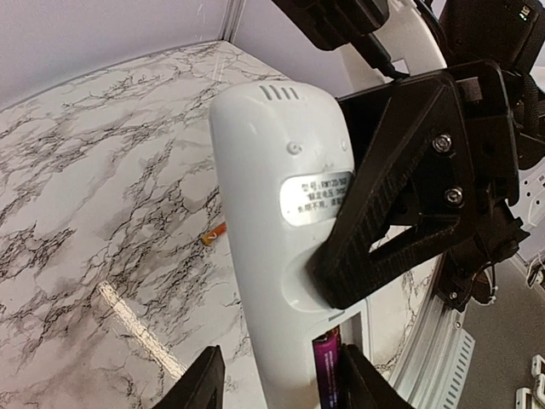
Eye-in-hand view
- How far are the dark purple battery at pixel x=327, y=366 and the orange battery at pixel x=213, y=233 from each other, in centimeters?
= 26.0
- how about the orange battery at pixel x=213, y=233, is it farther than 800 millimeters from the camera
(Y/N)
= N
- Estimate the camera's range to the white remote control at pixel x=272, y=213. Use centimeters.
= 7.0
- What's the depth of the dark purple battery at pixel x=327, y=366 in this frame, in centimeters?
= 8.0
